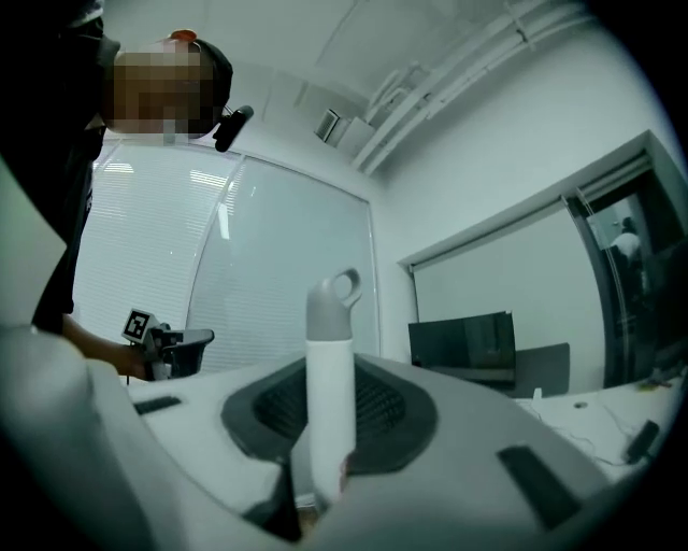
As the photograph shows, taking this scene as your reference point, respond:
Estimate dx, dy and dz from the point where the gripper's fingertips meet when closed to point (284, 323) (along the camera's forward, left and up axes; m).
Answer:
(0.705, 0.279, -0.197)

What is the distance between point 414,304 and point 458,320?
2.098ft

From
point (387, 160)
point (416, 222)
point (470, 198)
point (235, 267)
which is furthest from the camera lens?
point (387, 160)

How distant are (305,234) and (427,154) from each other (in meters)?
1.34

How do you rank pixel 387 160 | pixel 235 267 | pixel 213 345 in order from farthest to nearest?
pixel 387 160
pixel 235 267
pixel 213 345

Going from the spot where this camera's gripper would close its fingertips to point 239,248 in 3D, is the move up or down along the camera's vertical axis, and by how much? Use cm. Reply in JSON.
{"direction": "up", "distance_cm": 20.3}

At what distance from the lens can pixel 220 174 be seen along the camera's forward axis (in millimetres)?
822

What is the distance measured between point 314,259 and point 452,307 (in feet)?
3.35

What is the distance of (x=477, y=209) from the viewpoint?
810mm

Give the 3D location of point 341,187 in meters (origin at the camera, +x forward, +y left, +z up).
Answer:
(1.310, -0.020, 0.763)

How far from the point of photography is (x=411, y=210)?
131.9cm

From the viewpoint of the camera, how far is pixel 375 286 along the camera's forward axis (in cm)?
120.4

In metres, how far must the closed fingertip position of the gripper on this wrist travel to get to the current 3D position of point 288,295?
0.81

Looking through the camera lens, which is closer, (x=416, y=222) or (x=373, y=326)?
(x=373, y=326)

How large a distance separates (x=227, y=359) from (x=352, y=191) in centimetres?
152.3

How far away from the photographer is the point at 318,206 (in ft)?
3.78

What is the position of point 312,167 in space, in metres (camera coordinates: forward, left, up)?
(1.224, 0.226, 0.920)

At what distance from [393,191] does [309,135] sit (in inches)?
41.87

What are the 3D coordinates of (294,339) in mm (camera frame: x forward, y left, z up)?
(812, 238, -337)

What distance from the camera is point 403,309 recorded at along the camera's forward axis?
126.5cm

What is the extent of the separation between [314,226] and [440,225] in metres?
0.91

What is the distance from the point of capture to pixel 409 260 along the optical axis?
1348 mm

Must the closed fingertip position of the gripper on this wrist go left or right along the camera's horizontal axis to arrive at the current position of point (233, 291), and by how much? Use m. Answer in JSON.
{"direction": "left", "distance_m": 0.515}

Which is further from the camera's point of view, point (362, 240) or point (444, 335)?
point (362, 240)

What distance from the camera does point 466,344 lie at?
65.9cm

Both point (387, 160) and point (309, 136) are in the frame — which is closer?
point (309, 136)

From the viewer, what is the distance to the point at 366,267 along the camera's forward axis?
1.22 meters
